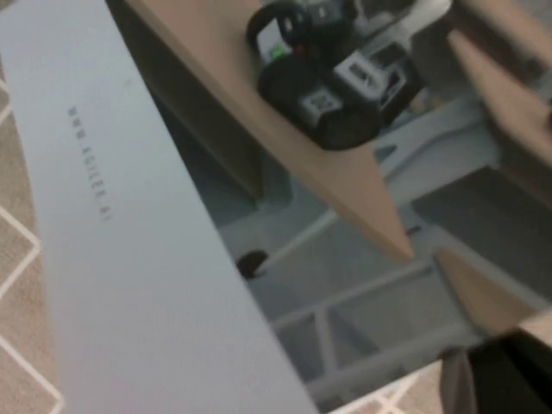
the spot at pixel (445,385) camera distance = 11.6 cm
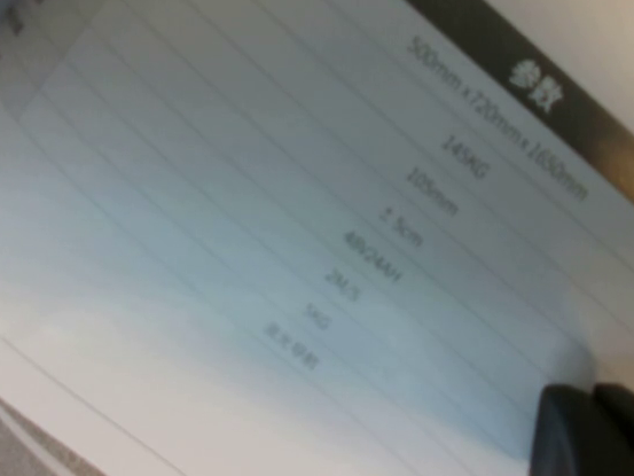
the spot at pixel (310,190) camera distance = 12.3 cm
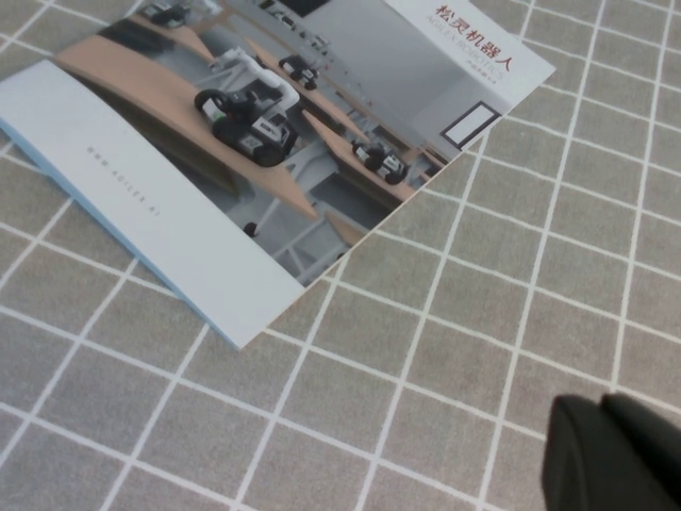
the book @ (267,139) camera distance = 37.5 cm
